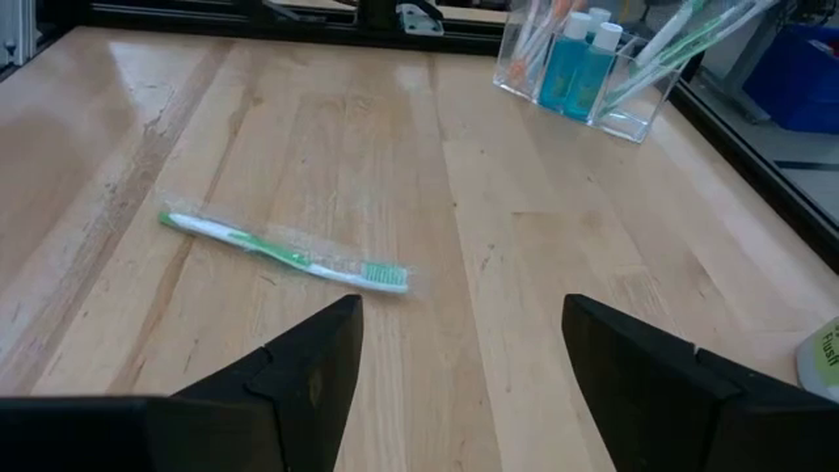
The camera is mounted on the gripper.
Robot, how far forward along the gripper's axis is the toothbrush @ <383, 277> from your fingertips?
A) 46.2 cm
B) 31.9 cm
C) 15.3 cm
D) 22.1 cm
C
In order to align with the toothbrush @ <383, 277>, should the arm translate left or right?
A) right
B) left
B
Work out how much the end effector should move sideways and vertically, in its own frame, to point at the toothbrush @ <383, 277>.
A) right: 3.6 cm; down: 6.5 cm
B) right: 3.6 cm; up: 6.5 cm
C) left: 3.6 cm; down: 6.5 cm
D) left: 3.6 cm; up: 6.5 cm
C
